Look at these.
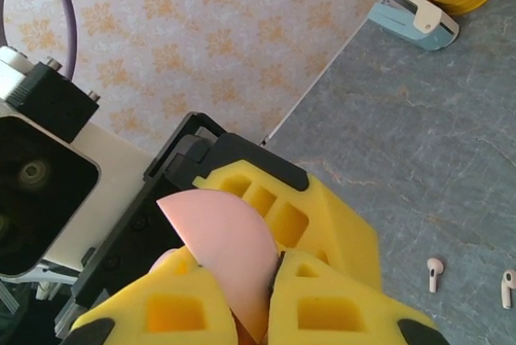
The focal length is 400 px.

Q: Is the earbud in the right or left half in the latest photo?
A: Right.
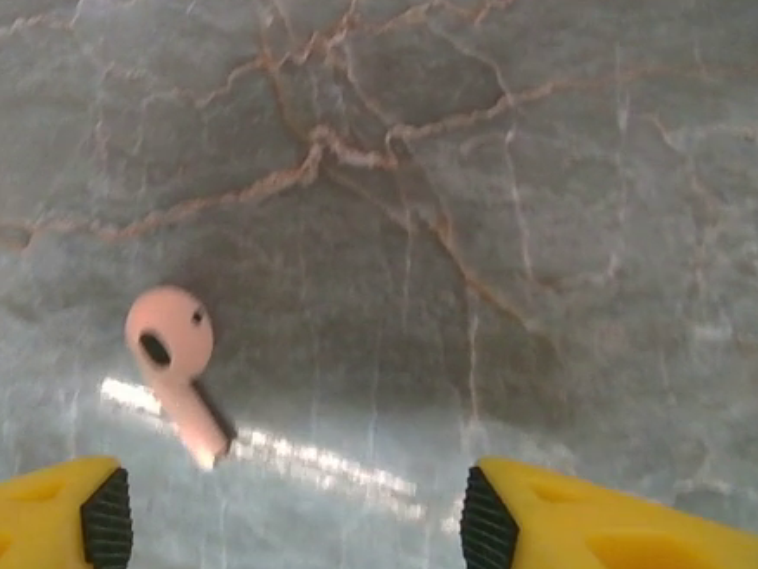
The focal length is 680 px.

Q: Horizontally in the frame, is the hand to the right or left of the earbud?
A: Right.
